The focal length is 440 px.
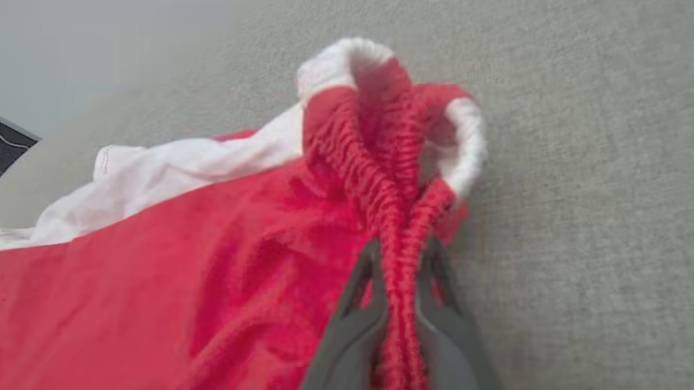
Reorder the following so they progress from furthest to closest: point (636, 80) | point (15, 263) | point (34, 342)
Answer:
point (15, 263)
point (34, 342)
point (636, 80)

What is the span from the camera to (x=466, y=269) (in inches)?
4.67

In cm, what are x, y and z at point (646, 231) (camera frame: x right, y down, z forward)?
(7.1, 0.9, 9.6)

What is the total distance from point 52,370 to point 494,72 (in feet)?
0.707

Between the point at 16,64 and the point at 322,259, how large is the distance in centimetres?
96.9

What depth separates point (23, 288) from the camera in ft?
0.801

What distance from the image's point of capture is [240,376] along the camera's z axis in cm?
13.4

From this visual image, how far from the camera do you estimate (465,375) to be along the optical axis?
6.3cm

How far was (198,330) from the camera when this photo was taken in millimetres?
150

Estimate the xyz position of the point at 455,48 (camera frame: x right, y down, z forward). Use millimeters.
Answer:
(42, -56, 166)

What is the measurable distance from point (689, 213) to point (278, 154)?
0.430 feet

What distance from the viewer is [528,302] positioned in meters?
0.105

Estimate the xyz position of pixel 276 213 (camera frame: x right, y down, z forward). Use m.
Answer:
(-0.024, 0.006, 0.151)

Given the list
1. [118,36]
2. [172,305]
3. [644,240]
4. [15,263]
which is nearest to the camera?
[644,240]

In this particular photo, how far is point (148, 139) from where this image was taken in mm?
304

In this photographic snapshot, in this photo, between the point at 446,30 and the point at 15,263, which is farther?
the point at 15,263

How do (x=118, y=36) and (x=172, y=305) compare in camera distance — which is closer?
(x=172, y=305)

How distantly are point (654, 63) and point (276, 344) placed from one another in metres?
0.136

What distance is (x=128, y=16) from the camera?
0.733m

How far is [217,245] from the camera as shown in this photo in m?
0.156

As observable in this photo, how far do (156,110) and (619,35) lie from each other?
29.2 centimetres

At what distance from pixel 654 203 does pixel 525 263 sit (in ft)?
0.112

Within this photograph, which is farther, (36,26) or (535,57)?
(36,26)
